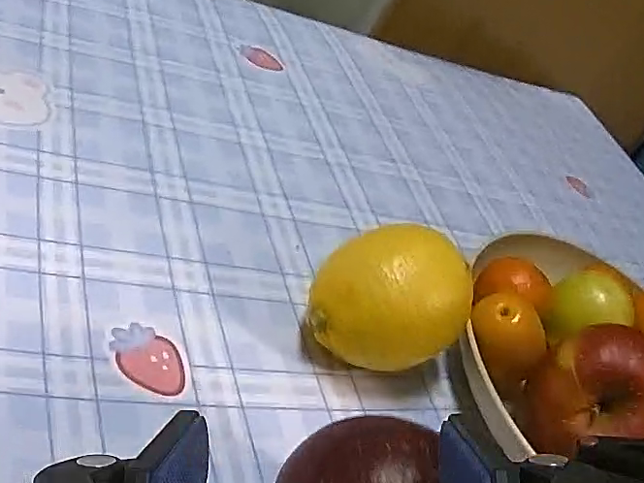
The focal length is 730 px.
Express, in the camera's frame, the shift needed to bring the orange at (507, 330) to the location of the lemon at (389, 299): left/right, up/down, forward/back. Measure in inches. left by 2.0, then up by 0.6, then back by 1.3
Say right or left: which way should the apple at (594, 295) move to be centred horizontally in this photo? left
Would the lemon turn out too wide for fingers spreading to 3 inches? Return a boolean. False
